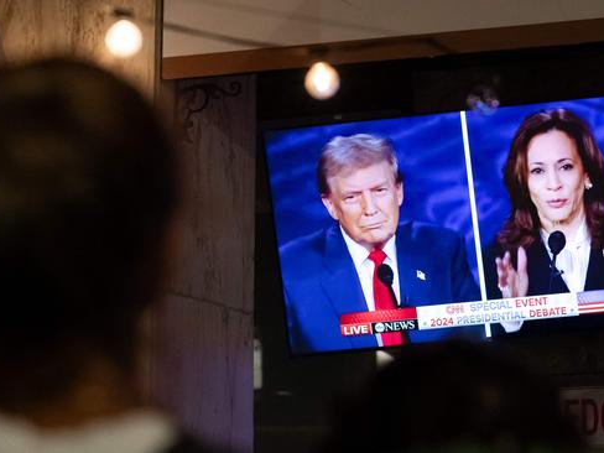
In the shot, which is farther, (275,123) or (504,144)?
(275,123)

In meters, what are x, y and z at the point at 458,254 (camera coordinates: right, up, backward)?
(0.66, -0.12, -8.72)

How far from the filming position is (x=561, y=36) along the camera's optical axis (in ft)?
22.6

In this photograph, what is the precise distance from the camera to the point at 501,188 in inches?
338

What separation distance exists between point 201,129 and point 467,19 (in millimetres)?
1756

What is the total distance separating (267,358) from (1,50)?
18.5ft

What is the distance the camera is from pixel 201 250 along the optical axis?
8.29 m

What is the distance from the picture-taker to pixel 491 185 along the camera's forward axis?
863 cm

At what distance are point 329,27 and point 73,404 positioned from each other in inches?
241

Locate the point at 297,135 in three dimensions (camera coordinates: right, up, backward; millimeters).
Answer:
(-19, 391, -8889)

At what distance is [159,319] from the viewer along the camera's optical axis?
137cm

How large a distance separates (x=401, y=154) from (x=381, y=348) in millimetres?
823

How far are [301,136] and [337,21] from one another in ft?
5.52

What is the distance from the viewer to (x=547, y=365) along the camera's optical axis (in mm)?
9682

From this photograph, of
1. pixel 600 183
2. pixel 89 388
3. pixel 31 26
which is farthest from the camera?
pixel 600 183

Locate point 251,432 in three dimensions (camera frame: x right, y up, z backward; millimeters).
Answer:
(-212, -873, -8762)

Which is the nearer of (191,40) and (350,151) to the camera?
(191,40)

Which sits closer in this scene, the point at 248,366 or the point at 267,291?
the point at 248,366

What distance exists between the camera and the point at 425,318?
8.71 meters

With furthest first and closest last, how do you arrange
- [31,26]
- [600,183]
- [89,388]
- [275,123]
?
[275,123]
[600,183]
[31,26]
[89,388]

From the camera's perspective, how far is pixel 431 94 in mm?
10036

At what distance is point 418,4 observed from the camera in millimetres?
7139

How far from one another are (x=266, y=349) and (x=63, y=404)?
11.1m
